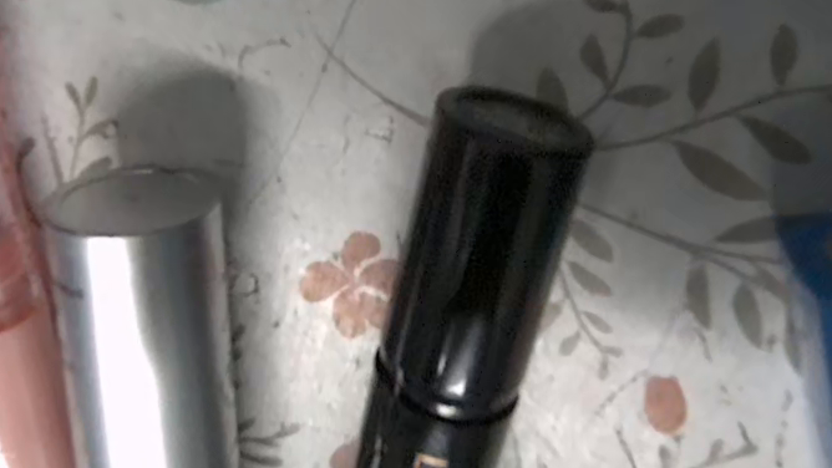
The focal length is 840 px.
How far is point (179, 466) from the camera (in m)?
0.12
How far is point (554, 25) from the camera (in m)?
0.11
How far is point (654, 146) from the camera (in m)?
0.11
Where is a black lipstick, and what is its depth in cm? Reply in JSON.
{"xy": [511, 151], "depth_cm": 9.7}
